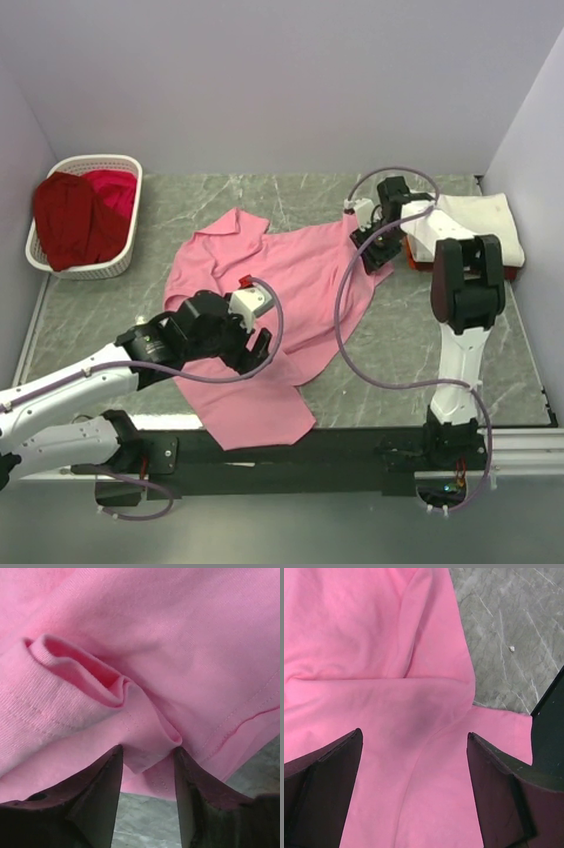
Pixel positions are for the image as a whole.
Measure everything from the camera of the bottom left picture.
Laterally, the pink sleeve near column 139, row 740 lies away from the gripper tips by 5 mm left.
